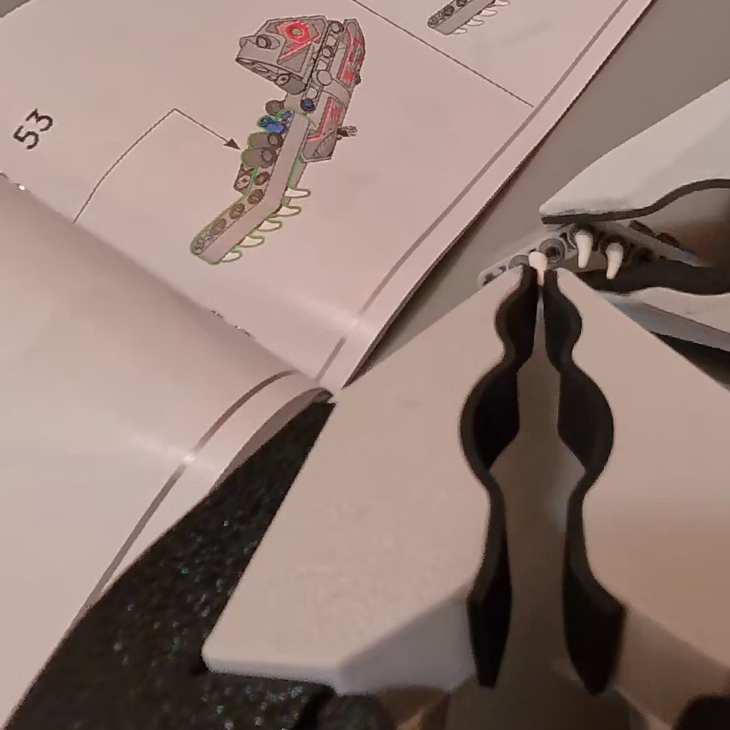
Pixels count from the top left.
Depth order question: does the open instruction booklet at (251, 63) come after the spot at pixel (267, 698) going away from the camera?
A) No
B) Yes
B) Yes
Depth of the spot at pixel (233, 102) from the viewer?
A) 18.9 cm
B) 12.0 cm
A) 18.9 cm
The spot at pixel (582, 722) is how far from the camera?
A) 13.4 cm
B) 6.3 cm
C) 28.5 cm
A) 13.4 cm
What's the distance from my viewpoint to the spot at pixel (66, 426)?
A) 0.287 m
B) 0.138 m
B) 0.138 m
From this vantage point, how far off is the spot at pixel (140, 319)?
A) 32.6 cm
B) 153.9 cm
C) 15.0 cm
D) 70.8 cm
C) 15.0 cm
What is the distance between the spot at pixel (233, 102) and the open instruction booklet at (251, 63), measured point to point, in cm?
1.4 cm
